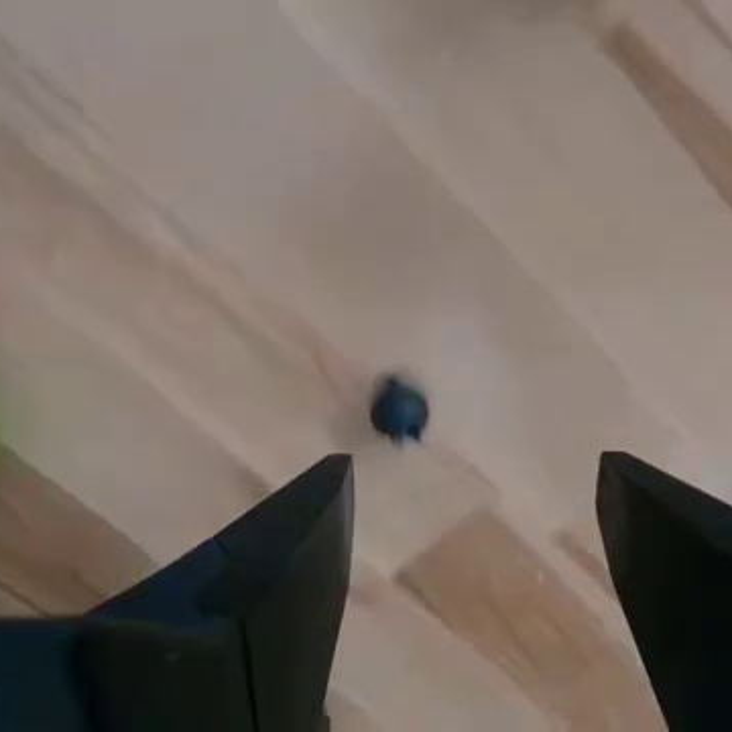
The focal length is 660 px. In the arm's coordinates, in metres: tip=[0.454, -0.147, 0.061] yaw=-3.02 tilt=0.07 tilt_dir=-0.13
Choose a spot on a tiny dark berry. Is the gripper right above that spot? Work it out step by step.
Tiny dark berry: at (399, 409)
Where the gripper would land: (478, 361)
Offset right in the image ≈ -0.020 m
Offset up in the image ≈ -0.012 m
Image right, in the arm's axes = (cos(yaw), sin(yaw)) = (cos(-3.02), sin(-3.02)) = (-0.993, -0.121)
Image up, in the arm's axes = (-sin(yaw), cos(yaw)) = (0.121, -0.993)
Move = offset right × image right + offset up × image up = -0.020 × (-0.993, -0.121) + (-0.012) × (0.121, -0.993) = (0.018, 0.014) m
Goal = tip + move = (0.454, -0.147) + (0.018, 0.014) = (0.472, -0.133) m
Length of the move = √(0.018² + 0.014²) = 0.023 m
Lined up (within 0.02 m)? 0.023 ≥ 0.02, so no
